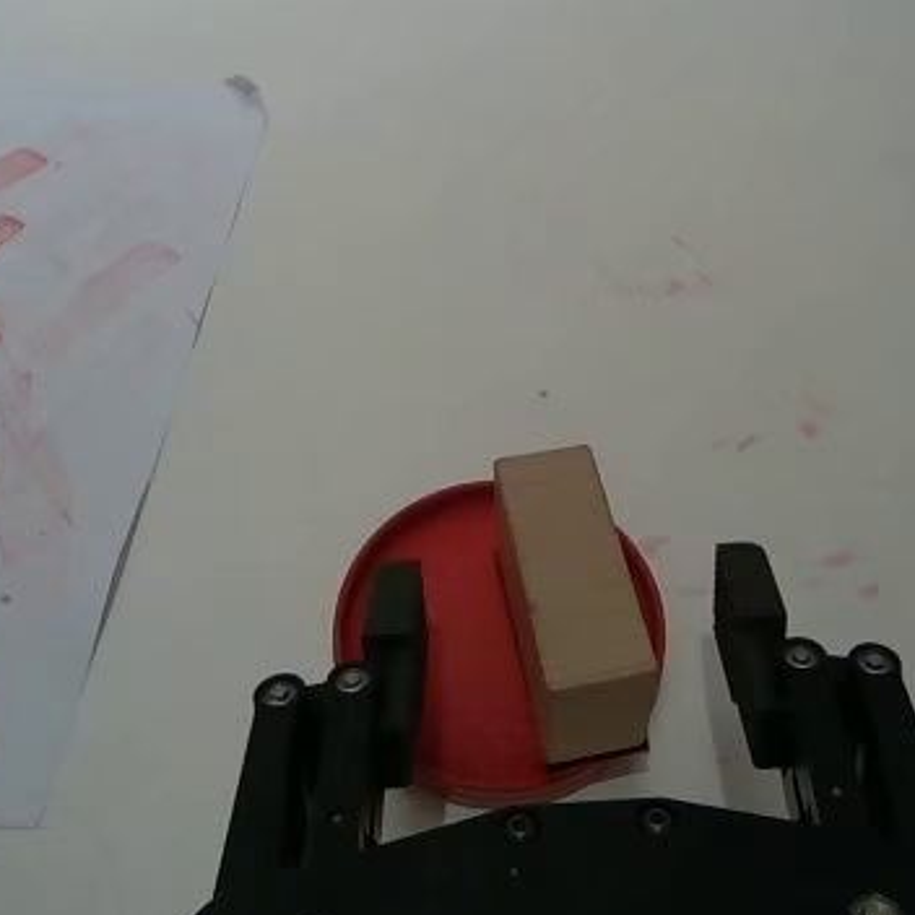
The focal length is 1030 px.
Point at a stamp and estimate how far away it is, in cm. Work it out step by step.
Position in the image: (573, 601)
Opposite edges: (545, 454), (611, 753)
Size in pixels = √((611 - 545)² + (753 - 454)²) = 306 px
Physical size ≈ 5.1 cm
Distance = focal length × physical size / size in pixels = 1030 × 5.1 / 306 = 17.2 cm
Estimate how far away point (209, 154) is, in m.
0.293
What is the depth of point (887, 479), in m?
0.231
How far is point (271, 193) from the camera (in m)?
0.285
